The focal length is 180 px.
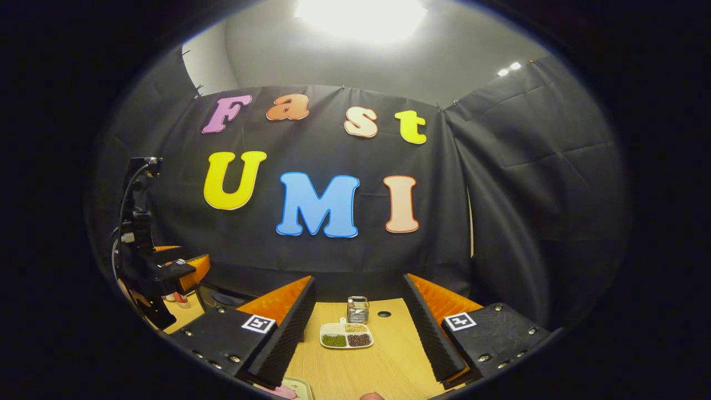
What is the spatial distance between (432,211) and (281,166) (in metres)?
0.707

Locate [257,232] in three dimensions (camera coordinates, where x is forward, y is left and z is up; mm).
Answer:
(626, 402, -131)

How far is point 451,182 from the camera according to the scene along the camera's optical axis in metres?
0.797

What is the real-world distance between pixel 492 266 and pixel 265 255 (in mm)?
1003

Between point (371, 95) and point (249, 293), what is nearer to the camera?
point (249, 293)

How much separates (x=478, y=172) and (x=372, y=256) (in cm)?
68.9

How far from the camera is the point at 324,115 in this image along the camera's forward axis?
744 millimetres

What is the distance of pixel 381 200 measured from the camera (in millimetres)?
732

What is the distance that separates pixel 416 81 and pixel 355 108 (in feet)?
2.219

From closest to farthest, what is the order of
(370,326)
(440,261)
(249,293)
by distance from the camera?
(370,326), (249,293), (440,261)

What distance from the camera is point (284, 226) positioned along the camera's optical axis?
644mm

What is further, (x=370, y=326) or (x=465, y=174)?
(x=465, y=174)

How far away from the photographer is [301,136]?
2.324 feet

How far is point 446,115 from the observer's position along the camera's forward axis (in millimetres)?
888

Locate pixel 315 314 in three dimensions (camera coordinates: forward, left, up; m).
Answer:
(0.536, 0.157, -0.476)

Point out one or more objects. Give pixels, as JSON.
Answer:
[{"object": "pale tray", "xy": [300, 383]}]

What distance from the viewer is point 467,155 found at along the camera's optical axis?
78.7cm

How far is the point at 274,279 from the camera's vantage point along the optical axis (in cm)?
60.7
